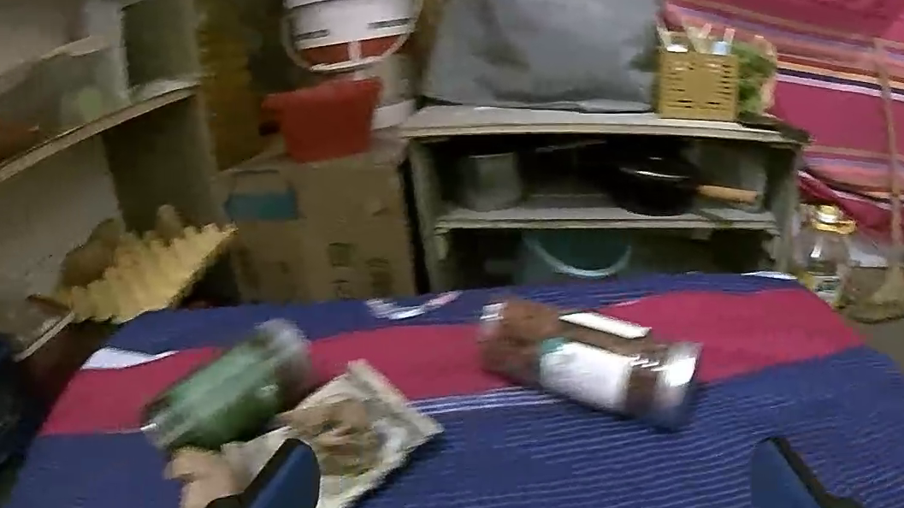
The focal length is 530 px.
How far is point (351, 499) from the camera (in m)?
0.279
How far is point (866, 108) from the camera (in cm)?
126.0
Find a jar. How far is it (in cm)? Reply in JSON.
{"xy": [595, 359], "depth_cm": 33.1}
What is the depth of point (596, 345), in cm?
33.6
